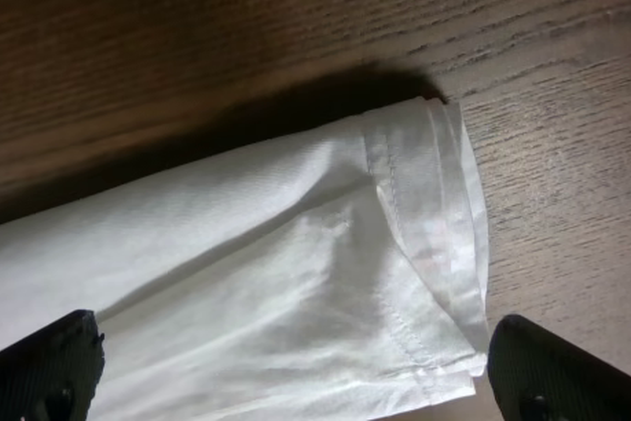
Question: quick check: the stitched hem near (430, 242) left or right of the tool tip
Tell me briefly.
Answer: Right, I think.

Question: Along the gripper's pointing direction, how far is the fingertip plane from the stitched hem near (430, 242)? Report lengths in millimeters. Tell me briefly.
Answer: Roughly 45 mm ahead of the tips.

